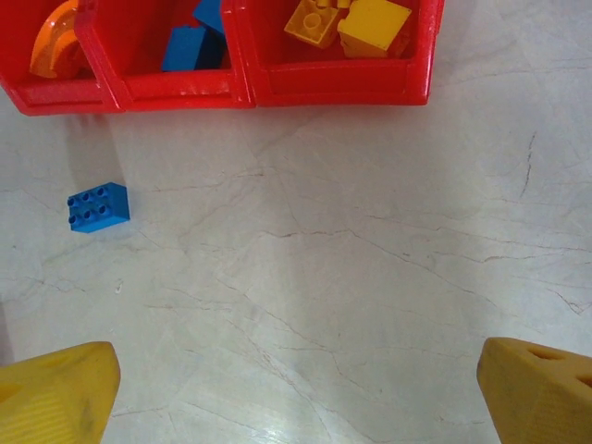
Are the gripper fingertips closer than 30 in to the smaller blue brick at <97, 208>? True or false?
True.

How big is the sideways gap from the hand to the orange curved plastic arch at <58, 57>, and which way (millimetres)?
Around 214 mm left.

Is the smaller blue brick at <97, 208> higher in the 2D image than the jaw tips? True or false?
True.

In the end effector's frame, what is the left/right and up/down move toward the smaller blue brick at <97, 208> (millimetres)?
The in-plane displacement from the gripper axis to the smaller blue brick at <97, 208> amounts to 167 mm left and 51 mm down.

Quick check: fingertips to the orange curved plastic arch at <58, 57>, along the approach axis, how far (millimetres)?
The orange curved plastic arch at <58, 57> is 290 mm ahead.

